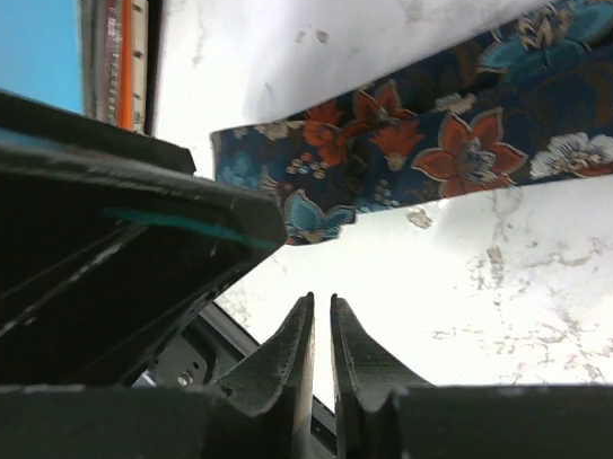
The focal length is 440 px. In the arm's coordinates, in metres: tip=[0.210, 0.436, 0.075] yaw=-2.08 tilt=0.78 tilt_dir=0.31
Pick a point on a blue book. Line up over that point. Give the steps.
Blue book: pixel (25, 27)
Going straight down, the gripper lands at: (404, 252)
Offset right in the image ≈ -0.215 m
Offset up in the image ≈ 0.101 m
Image right, in the arm's axes = (cos(yaw), sin(yaw)) = (cos(-2.08), sin(-2.08)) = (-0.487, -0.873)
Image up, in the arm's axes = (-sin(yaw), cos(yaw)) = (0.873, -0.487)
Move = offset right * image right + offset up * image up = -0.215 * (-0.487, -0.873) + 0.101 * (0.873, -0.487) = (0.193, 0.139) m
Goal = tip + move = (0.210, 0.436) + (0.193, 0.139) = (0.403, 0.575) m
Distance to move = sqrt(0.193^2 + 0.139^2) = 0.238 m
Lined up before moving (within 0.02 m)? 0.238 >= 0.02, so no
